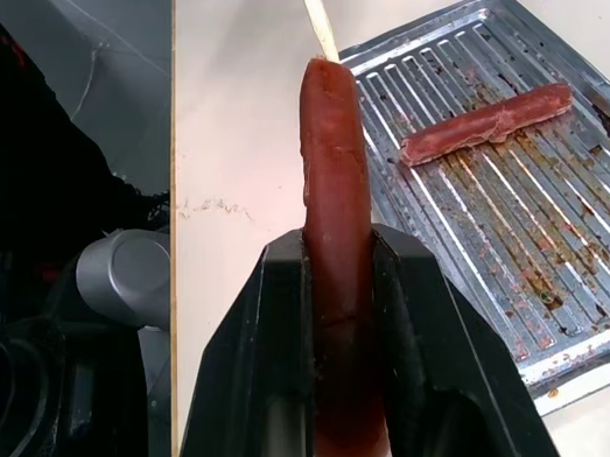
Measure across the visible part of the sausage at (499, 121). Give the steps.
Physical span ≈ 9.2 cm
Opposite edges: (400, 156), (571, 97)
Span in pixels = sqrt((571 - 400)^2 + (156 - 97)^2) = 181 px
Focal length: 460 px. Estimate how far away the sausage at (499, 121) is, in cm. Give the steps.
Depth = focal length * physical span / span in pixels = 460 * 9.2 / 181 = 23.4 cm
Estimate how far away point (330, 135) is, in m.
0.097
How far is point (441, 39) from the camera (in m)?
0.293
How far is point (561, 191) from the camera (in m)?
0.226
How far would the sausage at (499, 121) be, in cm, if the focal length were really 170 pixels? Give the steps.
Depth = focal length * physical span / span in pixels = 170 * 9.2 / 181 = 8.6 cm
